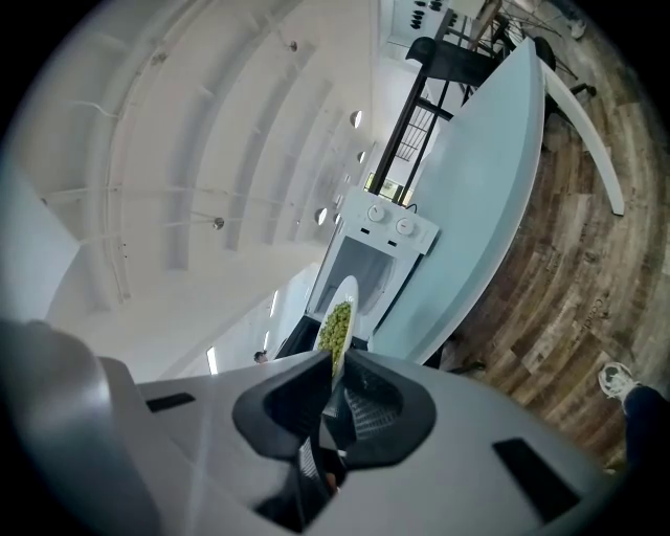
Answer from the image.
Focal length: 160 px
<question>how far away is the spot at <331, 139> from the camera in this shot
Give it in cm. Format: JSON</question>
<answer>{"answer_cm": 422.2}</answer>
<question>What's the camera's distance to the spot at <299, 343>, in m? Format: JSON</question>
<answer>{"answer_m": 0.402}</answer>
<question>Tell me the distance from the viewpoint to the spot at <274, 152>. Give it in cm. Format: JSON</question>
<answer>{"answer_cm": 303.7}</answer>
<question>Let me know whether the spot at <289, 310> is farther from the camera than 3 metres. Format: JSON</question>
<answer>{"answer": true}</answer>
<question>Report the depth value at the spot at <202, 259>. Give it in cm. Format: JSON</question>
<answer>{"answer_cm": 255.5}</answer>
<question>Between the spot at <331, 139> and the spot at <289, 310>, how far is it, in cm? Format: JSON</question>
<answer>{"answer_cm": 601.6}</answer>
